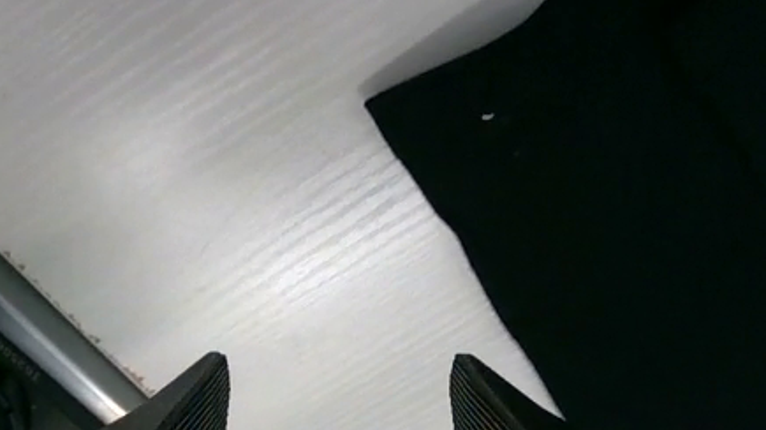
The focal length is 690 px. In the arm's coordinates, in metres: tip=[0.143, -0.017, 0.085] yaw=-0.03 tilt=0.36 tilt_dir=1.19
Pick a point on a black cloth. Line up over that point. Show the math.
Black cloth: pixel (670, 170)
Where the gripper would land: (305, 220)
Offset right in the image ≈ 0.116 m
Offset up in the image ≈ 0.014 m
Image right, in the arm's axes = (cos(yaw), sin(yaw)) = (cos(-0.03), sin(-0.03)) = (1.000, -0.030)
Image up, in the arm's axes = (-sin(yaw), cos(yaw)) = (0.030, 1.000)
Move = offset right × image right + offset up × image up = 0.116 × (1.000, -0.030) + 0.014 × (0.030, 1.000) = (0.116, 0.011) m
Target = tip + move = (0.143, -0.017) + (0.116, 0.011) = (0.259, -0.006) m
Length of the move = √(0.116² + 0.011²) = 0.117 m
Lined up already (within 0.02 m)? 0.117 ≥ 0.02, so no
